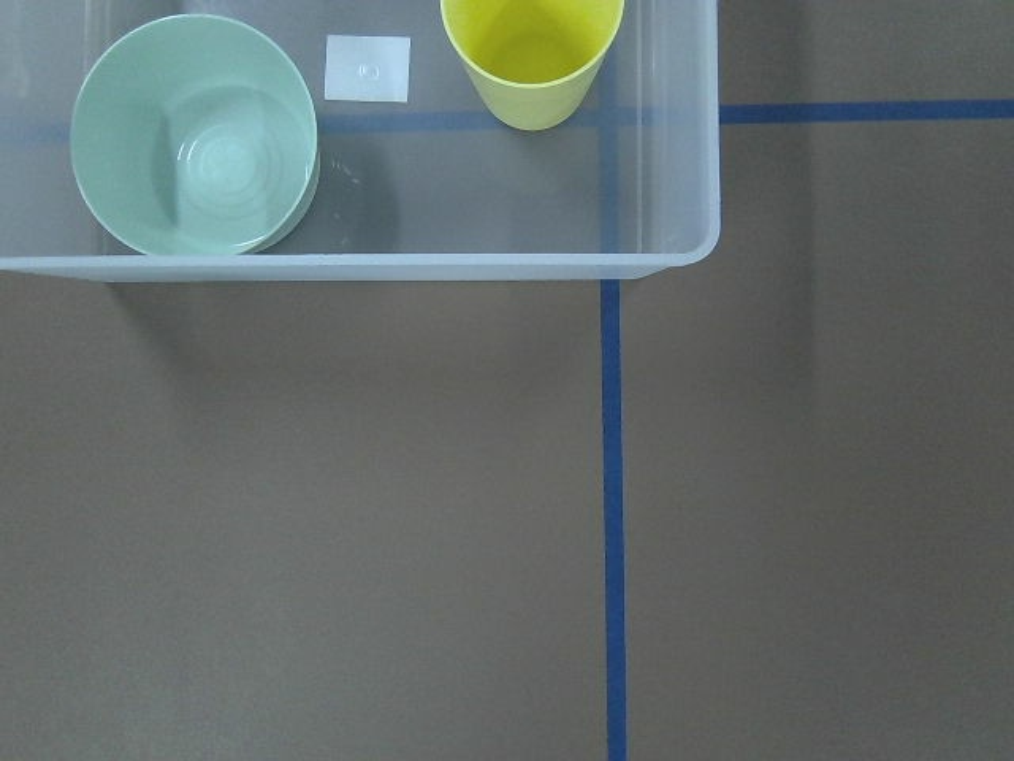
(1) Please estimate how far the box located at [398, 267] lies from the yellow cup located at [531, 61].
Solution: The estimated distance from the yellow cup located at [531, 61] to the box located at [398, 267] is 15.6 cm.
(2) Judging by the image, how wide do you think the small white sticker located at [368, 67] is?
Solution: The width of the small white sticker located at [368, 67] is 4.5 cm.
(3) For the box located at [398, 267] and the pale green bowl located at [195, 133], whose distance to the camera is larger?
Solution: Of the two, the box located at [398, 267] and the pale green bowl located at [195, 133], the farther is the pale green bowl.
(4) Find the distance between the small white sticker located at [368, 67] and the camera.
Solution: The depth of the small white sticker located at [368, 67] is 39.1 cm.
